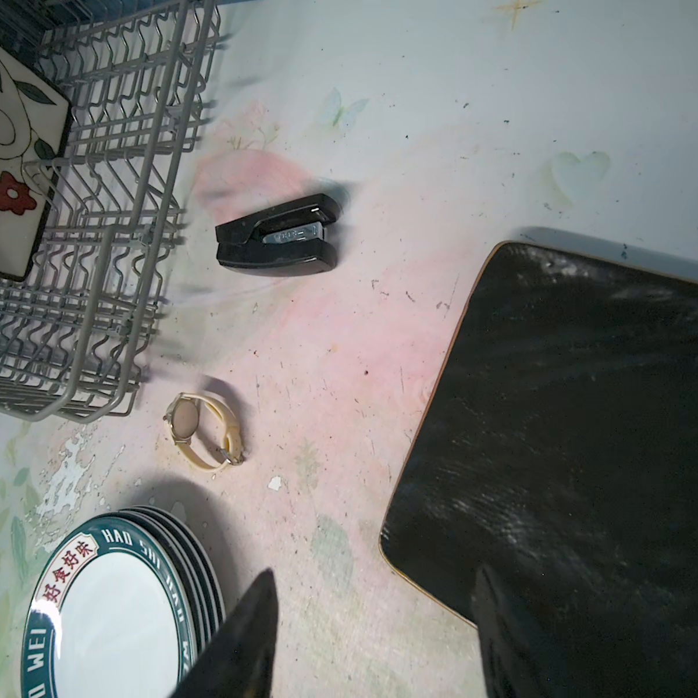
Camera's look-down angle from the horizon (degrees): 63
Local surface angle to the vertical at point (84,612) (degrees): 78
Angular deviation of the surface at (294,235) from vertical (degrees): 78
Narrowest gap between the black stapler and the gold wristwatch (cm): 10
